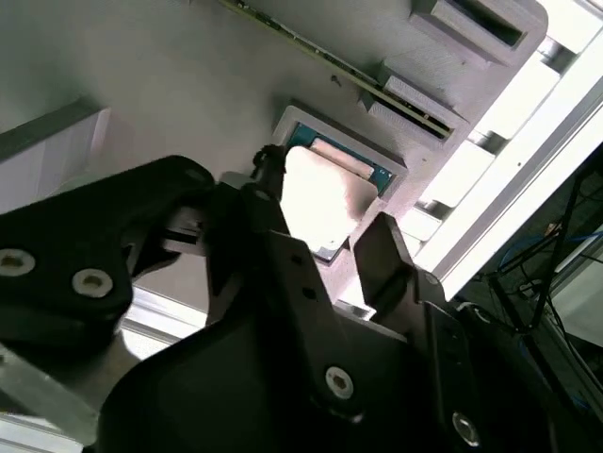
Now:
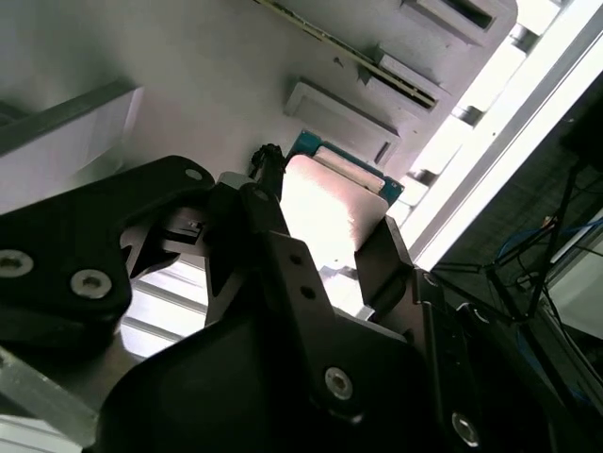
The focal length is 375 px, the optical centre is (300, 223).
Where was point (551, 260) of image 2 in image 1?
[556, 270]
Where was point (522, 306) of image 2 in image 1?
[524, 314]
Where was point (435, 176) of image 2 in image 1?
[450, 210]
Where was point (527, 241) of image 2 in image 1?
[530, 249]
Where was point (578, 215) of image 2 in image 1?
[583, 223]
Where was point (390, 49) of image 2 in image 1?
[396, 66]
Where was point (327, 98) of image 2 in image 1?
[322, 124]
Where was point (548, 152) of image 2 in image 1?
hidden
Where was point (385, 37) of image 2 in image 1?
[391, 52]
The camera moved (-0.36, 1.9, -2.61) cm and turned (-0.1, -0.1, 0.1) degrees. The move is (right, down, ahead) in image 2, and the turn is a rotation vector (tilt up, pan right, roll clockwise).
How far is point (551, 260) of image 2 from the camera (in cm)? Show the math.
Same point in image 1: (556, 270)
Lens distortion: small
With the camera's turn undone = (556, 270) rotated by (0.1, 0.1, -0.1) degrees = (557, 269)
Shift in y = 269 - 260 = 9 px, too small to triangulate
Depth ≈ 96.8 cm
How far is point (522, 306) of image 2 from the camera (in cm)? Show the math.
Same point in image 1: (524, 314)
Lens distortion: small
With the camera's turn undone = (524, 314) rotated by (0.1, 0.1, -0.1) degrees = (525, 313)
Shift in y = 313 - 306 = 7 px, too small to triangulate
Depth ≈ 95.4 cm
